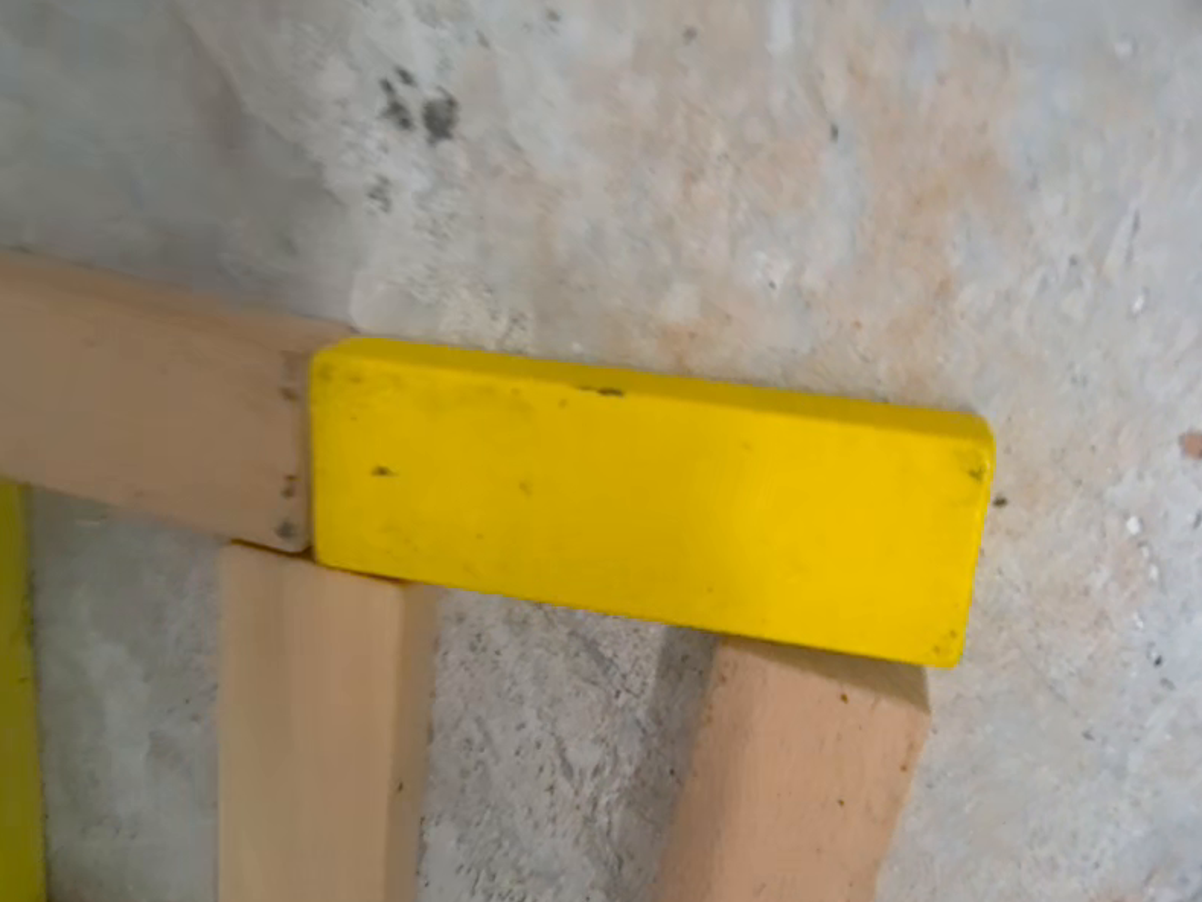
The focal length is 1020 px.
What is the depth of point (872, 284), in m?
0.129
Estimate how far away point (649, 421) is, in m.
0.128
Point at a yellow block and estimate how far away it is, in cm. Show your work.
Location: (764, 514)
Opposite edges: (312, 455), (978, 544)
Apparent size = √((978 - 312)² + (544 - 455)²) = 672 px
Physical size ≈ 8.7 cm
Distance = focal length × physical size / apparent size = 1020 × 8.7 / 672 = 13.2 cm
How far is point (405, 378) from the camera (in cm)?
13.1
